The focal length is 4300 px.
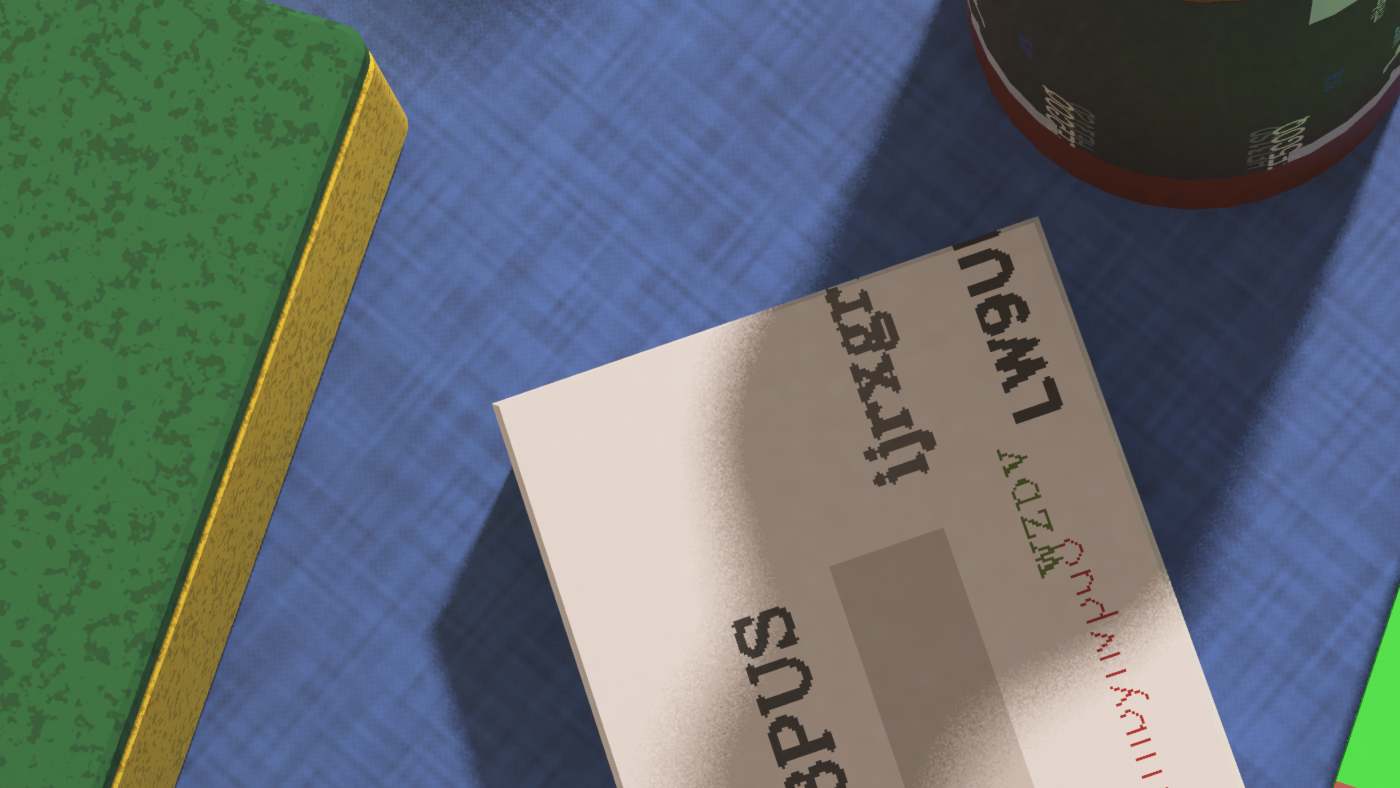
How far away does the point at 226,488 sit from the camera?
0.53 metres

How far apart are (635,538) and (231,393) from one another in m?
0.05

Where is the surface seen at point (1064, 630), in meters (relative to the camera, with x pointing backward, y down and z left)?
(-0.519, 0.029, -0.044)

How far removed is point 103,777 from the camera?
20.38 inches

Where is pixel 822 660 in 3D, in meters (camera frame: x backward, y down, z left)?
(-0.521, 0.032, -0.015)

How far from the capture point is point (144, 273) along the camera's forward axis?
530 millimetres

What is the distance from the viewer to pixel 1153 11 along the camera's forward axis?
0.48 meters

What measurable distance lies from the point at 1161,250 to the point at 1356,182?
0.03 m

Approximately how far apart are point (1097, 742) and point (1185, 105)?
0.252 feet

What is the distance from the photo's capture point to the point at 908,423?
0.53m

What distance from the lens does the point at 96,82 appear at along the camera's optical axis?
536 mm

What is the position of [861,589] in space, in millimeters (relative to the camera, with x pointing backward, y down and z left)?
(-522, 24, -20)

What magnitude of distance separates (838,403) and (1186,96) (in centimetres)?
5.8

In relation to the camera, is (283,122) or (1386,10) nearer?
(1386,10)

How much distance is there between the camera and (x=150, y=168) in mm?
533

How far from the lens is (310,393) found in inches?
22.01

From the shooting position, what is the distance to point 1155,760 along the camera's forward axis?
1.687 feet

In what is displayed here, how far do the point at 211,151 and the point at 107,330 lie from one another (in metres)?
0.03

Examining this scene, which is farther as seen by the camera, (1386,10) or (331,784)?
(331,784)

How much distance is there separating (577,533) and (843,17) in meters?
0.09
